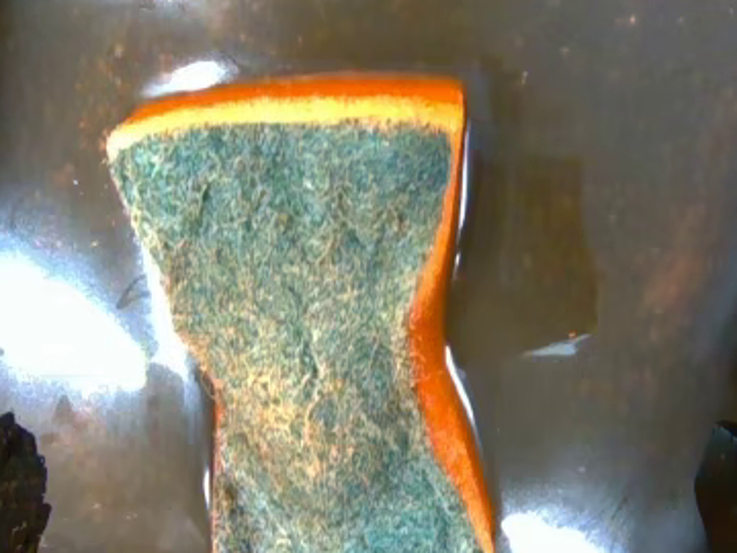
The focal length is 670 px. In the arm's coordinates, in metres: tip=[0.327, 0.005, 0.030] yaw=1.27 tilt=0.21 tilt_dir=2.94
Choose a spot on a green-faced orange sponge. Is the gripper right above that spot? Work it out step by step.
Green-faced orange sponge: pixel (289, 175)
Spot straight below the gripper: (370, 412)
Error right in the picture ≈ -0.012 m
Error up in the picture ≈ 0.039 m
Picture right, in the arm's axes = (cos(yaw), sin(yaw)) = (cos(1.27), sin(1.27)) = (0.296, 0.955)
Picture up, in the arm's axes = (-sin(yaw), cos(yaw)) = (-0.955, 0.296)
Move = error right × picture right + error up × picture up = -0.012 × (0.296, 0.955) + 0.039 × (-0.955, 0.296) = (-0.041, 0.000) m
Goal = tip + move = (0.327, 0.005) + (-0.041, 0.000) = (0.286, 0.005) m
Length of the move = √((-0.041)² + 0.000²) = 0.041 m
Lined up (within 0.02 m)? 0.041 ≥ 0.02, so no
